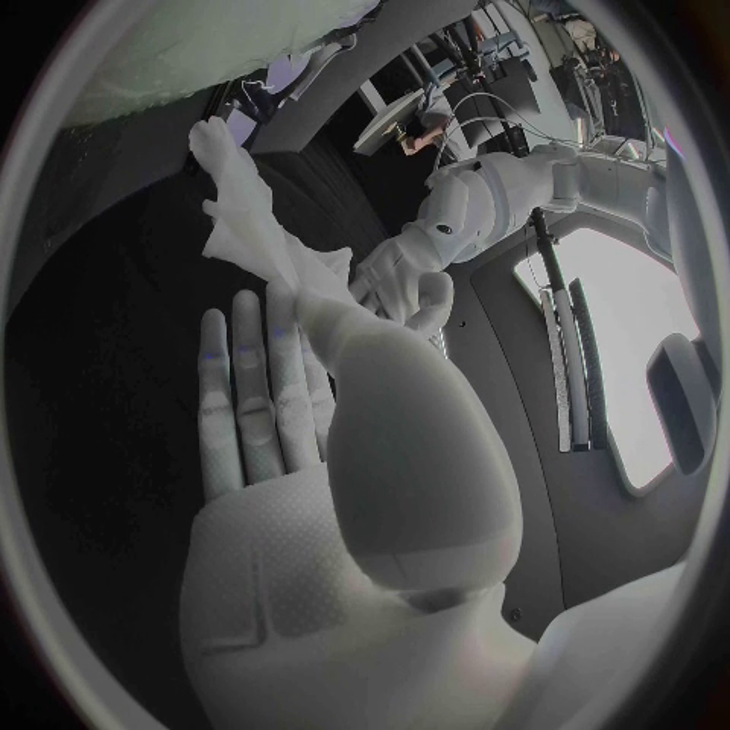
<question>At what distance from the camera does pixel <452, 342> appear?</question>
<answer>Roughly 2.054 m</answer>
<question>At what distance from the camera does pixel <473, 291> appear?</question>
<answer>Roughly 2.145 m</answer>
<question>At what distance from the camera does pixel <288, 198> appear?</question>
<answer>Roughly 0.883 m</answer>
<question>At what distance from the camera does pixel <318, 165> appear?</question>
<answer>Roughly 1.291 m</answer>
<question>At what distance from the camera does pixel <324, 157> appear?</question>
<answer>Roughly 1.441 m</answer>
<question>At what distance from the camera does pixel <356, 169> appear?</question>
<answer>Roughly 2.030 m</answer>
